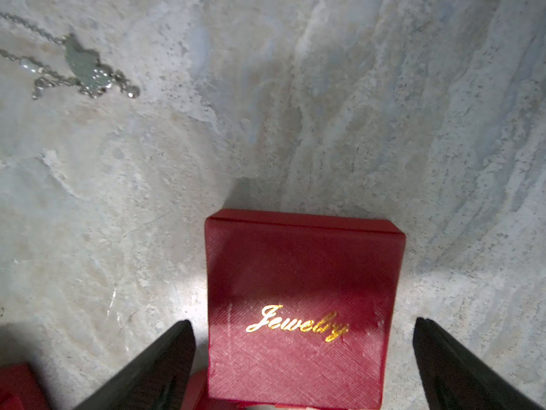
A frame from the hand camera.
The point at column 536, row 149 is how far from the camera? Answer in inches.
3.6 inches.
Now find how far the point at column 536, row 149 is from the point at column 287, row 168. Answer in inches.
4.6 inches.
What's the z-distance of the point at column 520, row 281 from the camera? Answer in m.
0.105 metres.
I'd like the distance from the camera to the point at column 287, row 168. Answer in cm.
11.0 centimetres.
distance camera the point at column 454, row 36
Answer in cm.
8.9 centimetres.
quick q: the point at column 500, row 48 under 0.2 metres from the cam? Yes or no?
Yes.
